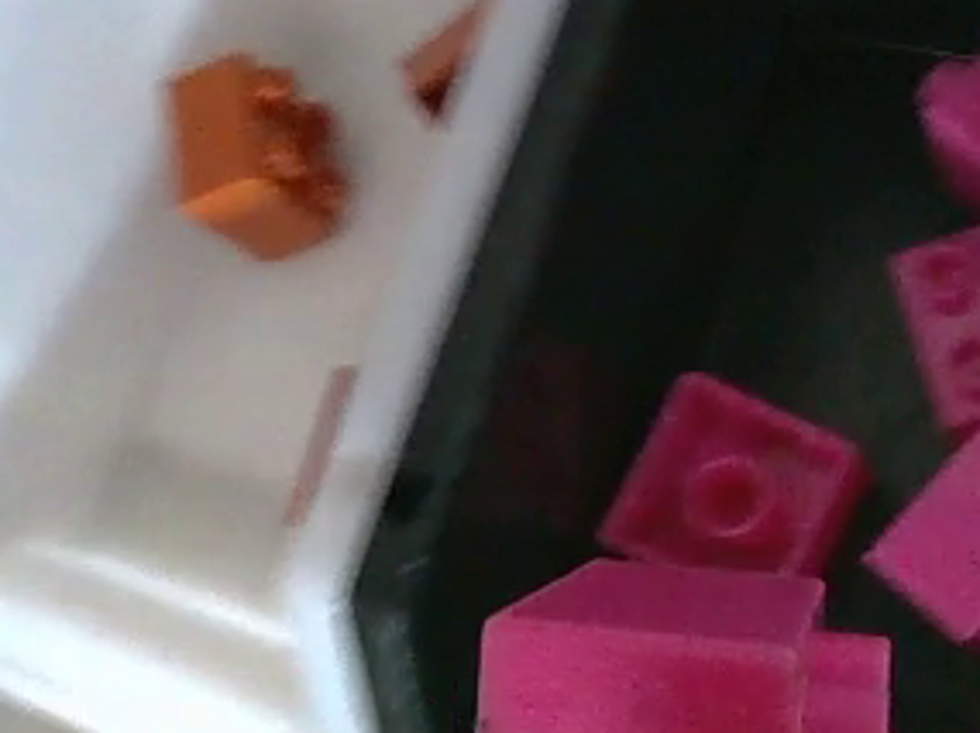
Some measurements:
Prompt: Holding the camera still, in which sideways direction must the orange-brown lego at x=259, y=180 be moved to be centred in the image?
Response: Right.

Prompt: Is the orange-brown lego at x=259, y=180 too wide for a parallel gripper with a 20 millimeters stroke?
Response: Yep.

